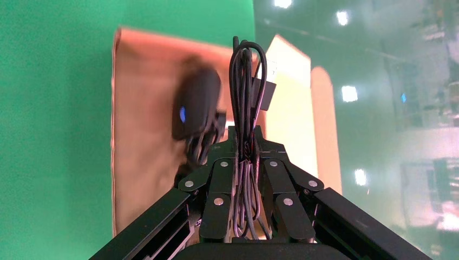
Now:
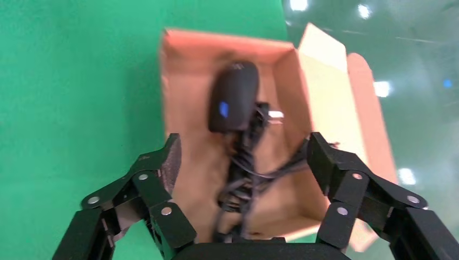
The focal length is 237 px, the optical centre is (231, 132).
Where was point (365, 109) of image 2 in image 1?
[327, 119]
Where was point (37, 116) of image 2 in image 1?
out of view
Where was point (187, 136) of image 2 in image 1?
[140, 140]
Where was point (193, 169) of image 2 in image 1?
[143, 174]
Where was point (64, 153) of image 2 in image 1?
out of view
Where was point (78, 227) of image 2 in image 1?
on the gripper
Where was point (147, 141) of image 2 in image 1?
[92, 142]
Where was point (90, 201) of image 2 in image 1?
on the gripper
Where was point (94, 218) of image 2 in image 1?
on the gripper
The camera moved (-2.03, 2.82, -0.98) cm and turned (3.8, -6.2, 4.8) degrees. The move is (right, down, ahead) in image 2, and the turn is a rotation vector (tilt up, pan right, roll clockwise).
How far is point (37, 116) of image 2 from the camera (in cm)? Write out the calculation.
Same point in image 1: out of view, so can't triangulate
Depth ≈ 23.0 cm
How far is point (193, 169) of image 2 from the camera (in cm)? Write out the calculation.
Same point in image 1: (143, 174)
Lens distortion: small
With the camera's turn undone = (143, 174) rotated by (-3.8, 6.2, -4.8) degrees = (174, 195)
Disparity in y = 195 − 169 = 26 px
Pixels from centre = 195 − 132 = 63 px
Depth = (focal length × move down − pixels from centre × move ahead) ÷ disparity = (237 × 2.82 − 63 × (-0.98)) ÷ 26 = (668.34 − (-61.74)) ÷ 26 = 730.08 ÷ 26 = 28.1 cm
